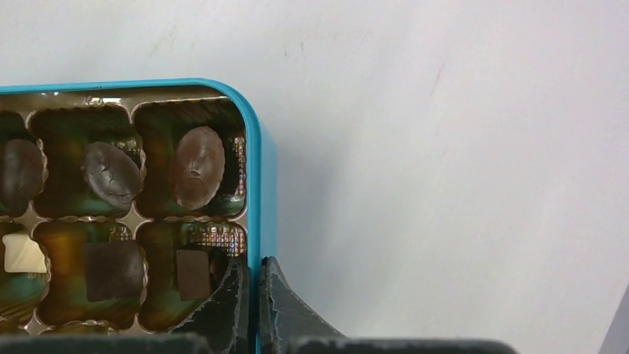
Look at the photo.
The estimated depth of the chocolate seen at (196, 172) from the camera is 16.1 cm.
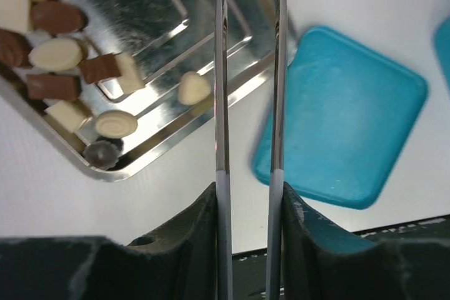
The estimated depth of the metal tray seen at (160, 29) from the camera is 25.2 cm.
